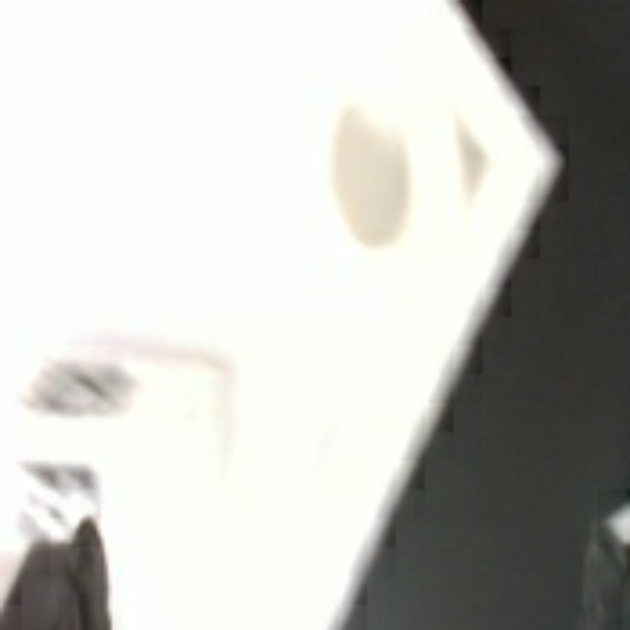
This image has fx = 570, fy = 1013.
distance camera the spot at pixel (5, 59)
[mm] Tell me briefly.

Roughly 145 mm.

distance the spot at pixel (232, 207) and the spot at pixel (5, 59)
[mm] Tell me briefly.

Somewhere around 61 mm.

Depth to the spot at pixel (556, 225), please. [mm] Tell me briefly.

Close to 148 mm.

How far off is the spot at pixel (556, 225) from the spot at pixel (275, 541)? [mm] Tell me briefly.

About 89 mm.

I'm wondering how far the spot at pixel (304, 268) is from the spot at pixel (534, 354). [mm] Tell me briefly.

Just about 63 mm.

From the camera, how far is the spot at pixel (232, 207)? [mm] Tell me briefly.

Estimated at 148 mm.

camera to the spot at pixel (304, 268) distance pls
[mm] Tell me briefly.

It's about 149 mm away.

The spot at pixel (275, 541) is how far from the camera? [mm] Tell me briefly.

Around 159 mm.

